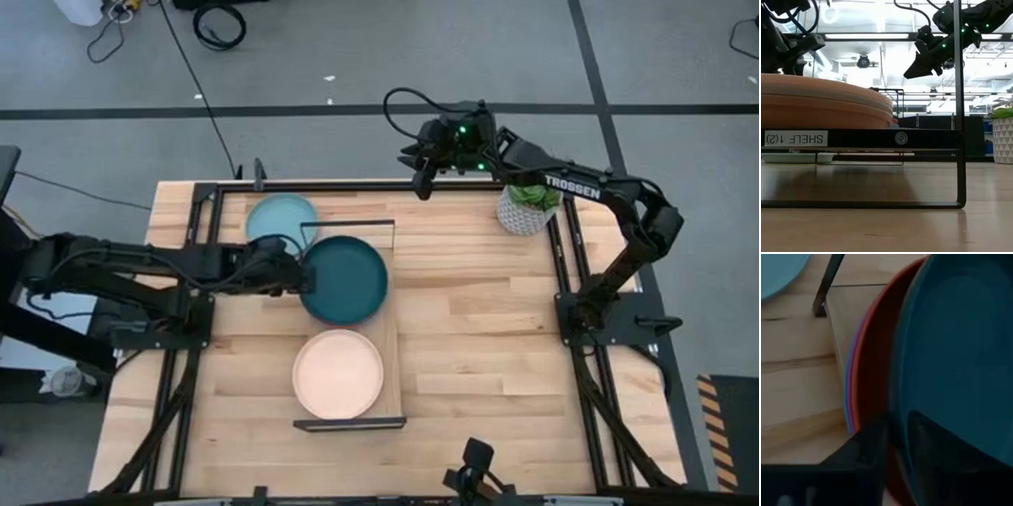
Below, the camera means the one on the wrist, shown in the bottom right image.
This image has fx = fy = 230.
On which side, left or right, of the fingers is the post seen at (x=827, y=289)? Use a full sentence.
The side of the gripper that the post seen at (x=827, y=289) is on is the left.

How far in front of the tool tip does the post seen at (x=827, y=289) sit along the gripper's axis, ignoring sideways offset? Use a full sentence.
The approach-axis offset between the TCP and the post seen at (x=827, y=289) is 8.3 centimeters.

